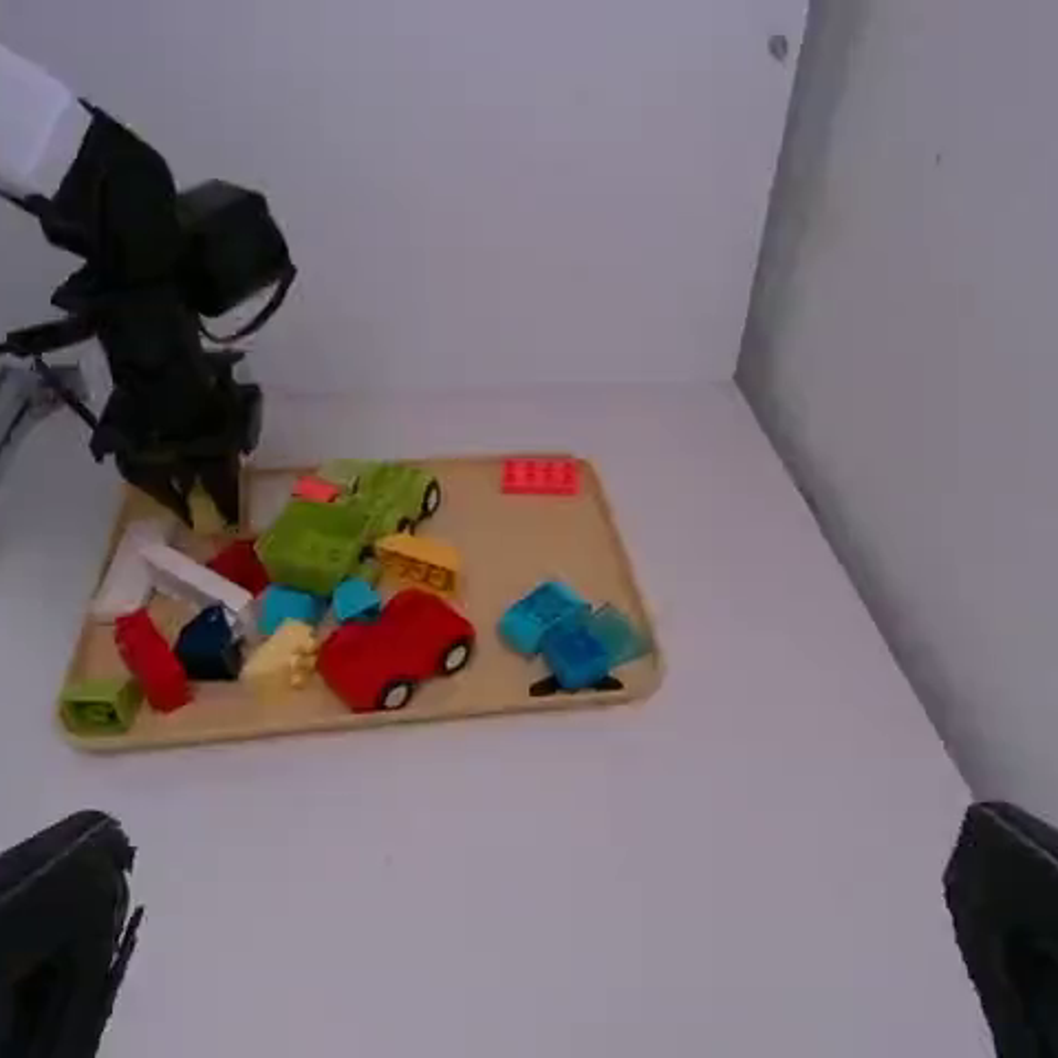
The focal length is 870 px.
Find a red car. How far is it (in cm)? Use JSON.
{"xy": [375, 662], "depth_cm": 53.4}
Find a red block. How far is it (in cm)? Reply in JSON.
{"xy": [150, 662], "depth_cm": 51.9}
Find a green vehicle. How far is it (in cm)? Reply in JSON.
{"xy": [311, 545], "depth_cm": 59.9}
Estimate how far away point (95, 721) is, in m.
0.510
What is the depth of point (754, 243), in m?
0.794
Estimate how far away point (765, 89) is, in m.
0.710
